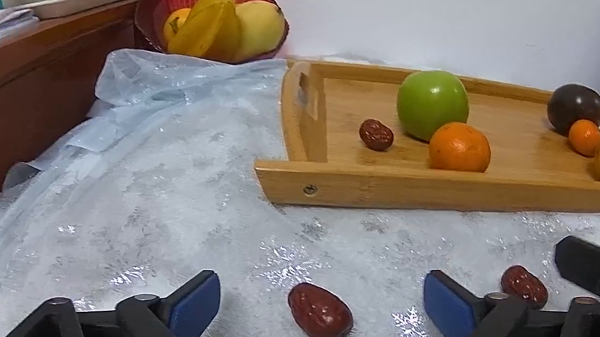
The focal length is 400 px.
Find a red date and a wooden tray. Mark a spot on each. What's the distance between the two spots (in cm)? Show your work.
Red date: at (320, 314), depth ≈ 15.7 cm
Wooden tray: at (477, 186), depth ≈ 23.1 cm
Difference in the image plane ≈ 10.7 cm
Depth difference = 23.1 - 15.7 = 7.4 cm
Distance = √(difference in the image plane² + depth difference²) = √(10.7² + 7.4²) = 13.0 cm
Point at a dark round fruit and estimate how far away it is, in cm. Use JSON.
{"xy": [575, 106], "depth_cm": 33.7}
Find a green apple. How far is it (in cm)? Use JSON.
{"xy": [432, 104], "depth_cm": 29.0}
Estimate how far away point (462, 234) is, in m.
0.23
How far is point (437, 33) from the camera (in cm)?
68.0
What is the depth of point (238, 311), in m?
0.17
